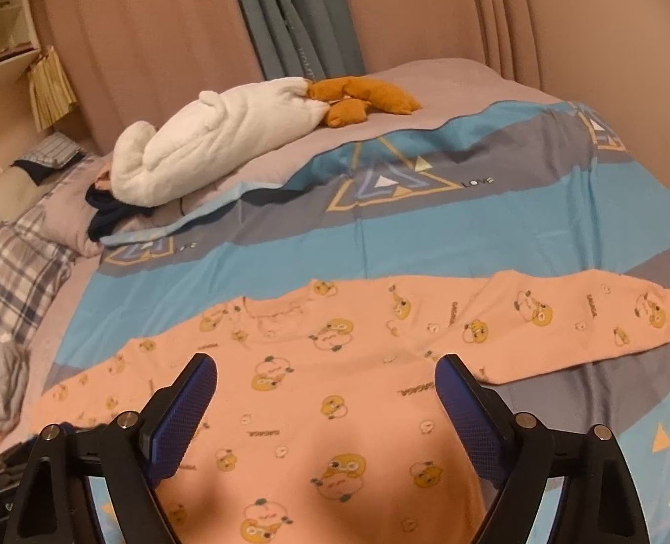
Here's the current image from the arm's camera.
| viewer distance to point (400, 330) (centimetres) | 31 |
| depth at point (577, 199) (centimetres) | 36 |
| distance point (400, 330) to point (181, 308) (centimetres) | 33 |
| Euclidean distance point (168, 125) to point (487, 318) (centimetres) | 74 |
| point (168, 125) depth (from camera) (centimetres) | 59 |
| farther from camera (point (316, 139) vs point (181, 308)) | point (316, 139) |
